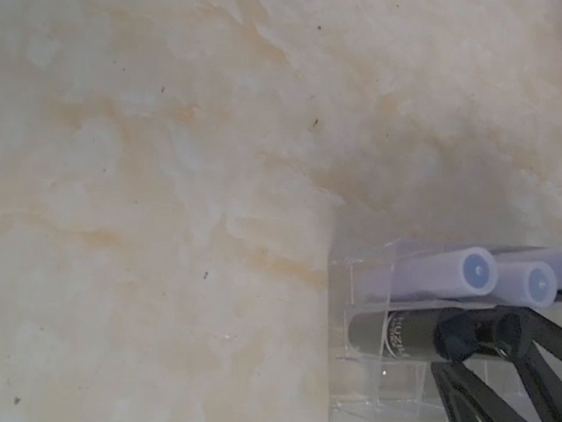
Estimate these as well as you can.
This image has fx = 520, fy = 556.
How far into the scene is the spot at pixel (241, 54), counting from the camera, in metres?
0.281 meters
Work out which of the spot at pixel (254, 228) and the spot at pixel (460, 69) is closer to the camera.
the spot at pixel (254, 228)
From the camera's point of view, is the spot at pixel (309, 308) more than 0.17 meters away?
yes
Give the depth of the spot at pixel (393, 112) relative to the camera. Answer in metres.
0.312 meters
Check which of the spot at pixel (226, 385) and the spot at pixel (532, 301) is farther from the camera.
the spot at pixel (226, 385)
